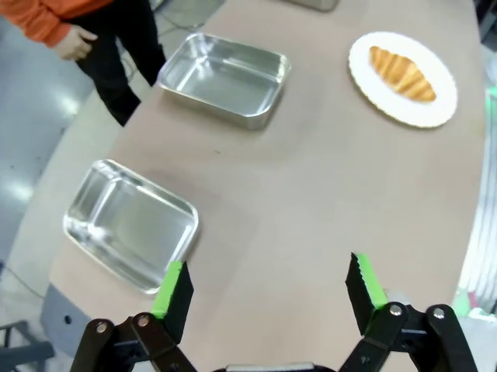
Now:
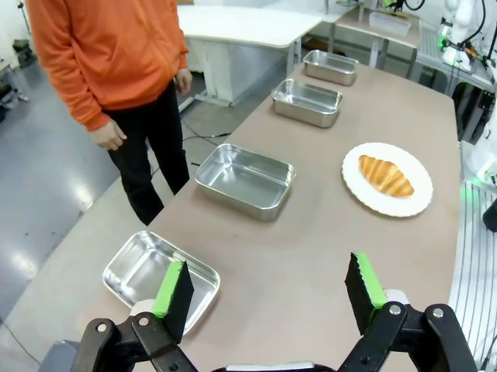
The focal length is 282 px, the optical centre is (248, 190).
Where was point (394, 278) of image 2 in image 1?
[412, 205]
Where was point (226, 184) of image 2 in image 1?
[202, 83]
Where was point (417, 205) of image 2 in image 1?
[439, 115]
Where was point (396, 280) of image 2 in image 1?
[414, 208]
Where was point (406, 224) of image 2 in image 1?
[426, 136]
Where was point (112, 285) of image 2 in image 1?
[77, 235]
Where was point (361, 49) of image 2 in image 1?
out of view
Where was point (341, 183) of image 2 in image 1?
[348, 78]
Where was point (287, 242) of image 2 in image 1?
[282, 156]
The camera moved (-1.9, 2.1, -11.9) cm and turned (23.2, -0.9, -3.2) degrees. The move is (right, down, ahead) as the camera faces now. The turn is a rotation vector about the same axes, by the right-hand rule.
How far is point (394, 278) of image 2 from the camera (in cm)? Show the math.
Same point in image 1: (412, 205)
Lens distortion: too large to triangulate
Depth ≈ 45.0 cm
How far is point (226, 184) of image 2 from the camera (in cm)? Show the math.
Same point in image 1: (202, 83)
Lens distortion: too large to triangulate
Depth ≈ 61.0 cm
